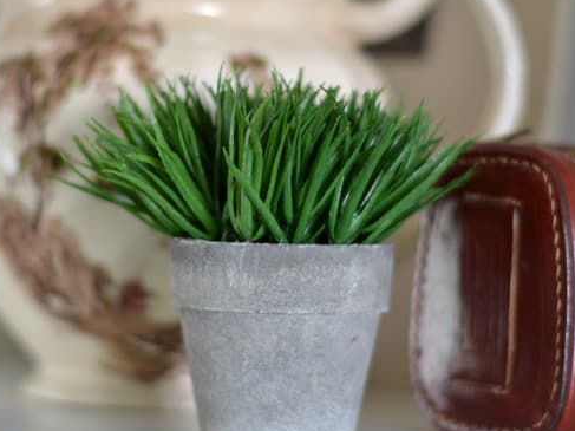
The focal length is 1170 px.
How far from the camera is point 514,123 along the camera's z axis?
0.56m

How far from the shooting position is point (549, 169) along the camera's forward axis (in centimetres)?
42

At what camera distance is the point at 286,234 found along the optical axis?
41cm

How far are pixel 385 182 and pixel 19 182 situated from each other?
0.62 ft

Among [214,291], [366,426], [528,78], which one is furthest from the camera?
[528,78]

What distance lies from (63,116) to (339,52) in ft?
0.44

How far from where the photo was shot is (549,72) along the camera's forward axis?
2.00 feet

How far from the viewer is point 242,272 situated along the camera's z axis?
0.41 metres

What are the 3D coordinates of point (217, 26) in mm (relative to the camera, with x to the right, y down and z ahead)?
(-32, -86, 534)

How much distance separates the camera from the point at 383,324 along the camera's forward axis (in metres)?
0.65

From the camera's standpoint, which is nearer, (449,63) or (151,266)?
(151,266)

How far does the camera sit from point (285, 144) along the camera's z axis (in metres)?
0.40

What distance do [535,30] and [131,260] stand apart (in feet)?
0.86

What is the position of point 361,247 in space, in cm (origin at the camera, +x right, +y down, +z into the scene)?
(3, 1, 41)

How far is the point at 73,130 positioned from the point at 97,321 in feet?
0.29

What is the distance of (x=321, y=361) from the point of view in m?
0.41

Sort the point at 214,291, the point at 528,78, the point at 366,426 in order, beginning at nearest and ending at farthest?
the point at 214,291
the point at 366,426
the point at 528,78

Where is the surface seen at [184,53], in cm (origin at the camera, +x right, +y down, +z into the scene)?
(-4, -7, 51)

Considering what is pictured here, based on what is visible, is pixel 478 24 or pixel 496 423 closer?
pixel 496 423

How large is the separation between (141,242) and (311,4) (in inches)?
5.7

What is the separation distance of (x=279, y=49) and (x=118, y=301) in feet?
0.44

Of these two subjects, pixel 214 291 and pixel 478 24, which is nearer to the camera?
pixel 214 291

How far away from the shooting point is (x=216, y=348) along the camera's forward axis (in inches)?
16.4
